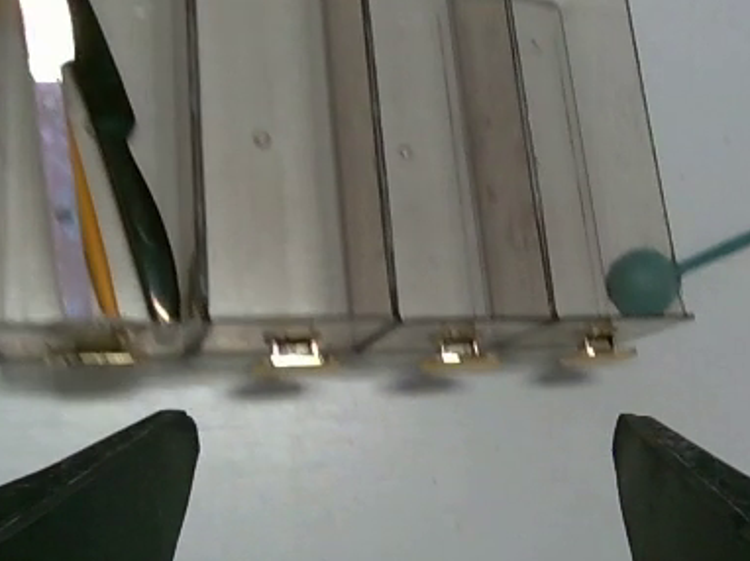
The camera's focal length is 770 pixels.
how far left-right is the pale handle at (x=61, y=201) relative to the hand
No need to be exact. Spell it out.
Answer: Fifteen centimetres to the left
How far does the black plastic knife at (x=126, y=161) sit from the gripper fingertips? No need to be exact. Spell it out.
Answer: Twenty-seven centimetres
What's the along-axis gap between the gripper tips and the pale handle at (x=61, y=201)? No need to be exact. Spell it out.
Answer: Seventeen centimetres
